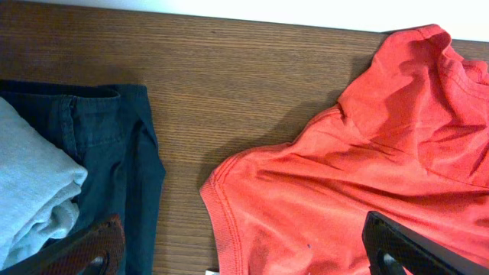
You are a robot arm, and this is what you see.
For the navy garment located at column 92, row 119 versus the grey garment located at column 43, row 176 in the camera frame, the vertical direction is up.
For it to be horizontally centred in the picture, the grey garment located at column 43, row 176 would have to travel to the right.
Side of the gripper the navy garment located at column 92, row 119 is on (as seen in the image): left
